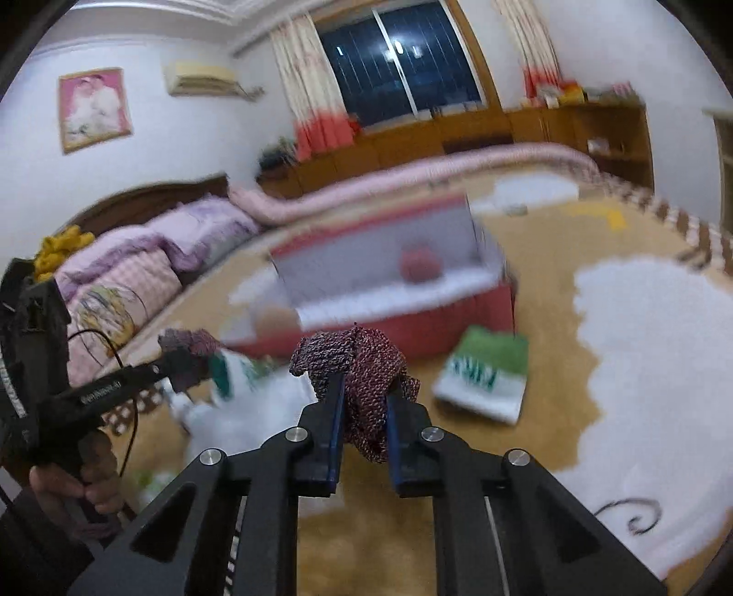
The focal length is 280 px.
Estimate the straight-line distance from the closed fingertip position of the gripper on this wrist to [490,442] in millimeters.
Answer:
80

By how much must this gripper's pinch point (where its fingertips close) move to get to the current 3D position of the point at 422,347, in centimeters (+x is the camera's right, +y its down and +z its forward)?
(4.1, -0.7, 8.0)

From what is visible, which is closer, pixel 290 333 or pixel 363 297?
pixel 290 333

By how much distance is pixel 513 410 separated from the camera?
14.0 cm

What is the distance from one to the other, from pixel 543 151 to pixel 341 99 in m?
2.068

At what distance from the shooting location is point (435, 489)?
62 millimetres

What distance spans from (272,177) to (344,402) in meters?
2.720

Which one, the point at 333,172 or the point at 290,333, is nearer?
the point at 290,333

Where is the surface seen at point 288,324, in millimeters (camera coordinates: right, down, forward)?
(-89, 19, 311)

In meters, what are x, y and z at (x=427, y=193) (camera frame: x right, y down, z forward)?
(0.186, -0.355, 0.813)

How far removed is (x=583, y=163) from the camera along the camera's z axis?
27.72 inches

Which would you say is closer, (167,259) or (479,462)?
(479,462)

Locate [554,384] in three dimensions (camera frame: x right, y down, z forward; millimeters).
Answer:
(120, 49, 148)

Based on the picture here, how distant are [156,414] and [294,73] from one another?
9.593 ft

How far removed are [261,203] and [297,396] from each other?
128.4 cm

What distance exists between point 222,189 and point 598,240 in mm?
2319

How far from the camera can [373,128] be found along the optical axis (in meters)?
2.399

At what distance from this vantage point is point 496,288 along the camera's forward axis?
0.580 ft

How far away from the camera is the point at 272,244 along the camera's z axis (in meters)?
0.944

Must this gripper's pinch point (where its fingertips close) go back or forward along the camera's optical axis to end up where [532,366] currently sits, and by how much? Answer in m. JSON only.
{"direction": "forward", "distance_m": 0.039}

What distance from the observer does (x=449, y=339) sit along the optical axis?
0.202 metres

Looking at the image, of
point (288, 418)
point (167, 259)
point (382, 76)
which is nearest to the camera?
point (288, 418)

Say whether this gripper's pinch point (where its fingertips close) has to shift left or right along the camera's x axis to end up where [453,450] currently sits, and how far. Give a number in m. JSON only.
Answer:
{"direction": "right", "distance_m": 0.023}

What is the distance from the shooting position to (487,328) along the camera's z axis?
19.2 cm

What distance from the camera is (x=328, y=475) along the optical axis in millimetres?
64

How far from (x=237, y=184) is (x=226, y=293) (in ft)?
6.465

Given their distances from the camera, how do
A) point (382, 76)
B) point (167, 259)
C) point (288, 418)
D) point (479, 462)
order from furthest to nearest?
point (382, 76) > point (167, 259) > point (288, 418) > point (479, 462)
